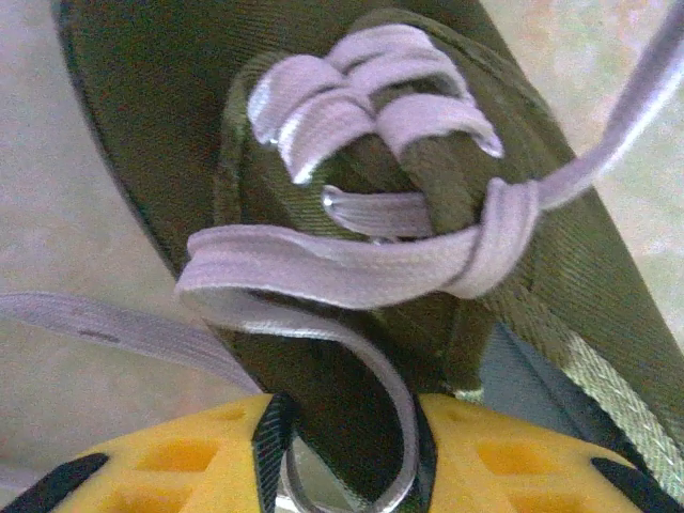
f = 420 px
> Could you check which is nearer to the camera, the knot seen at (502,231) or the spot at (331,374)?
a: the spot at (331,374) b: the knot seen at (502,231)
b
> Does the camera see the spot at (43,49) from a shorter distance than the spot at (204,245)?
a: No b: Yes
a
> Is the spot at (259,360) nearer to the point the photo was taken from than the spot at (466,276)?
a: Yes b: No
b
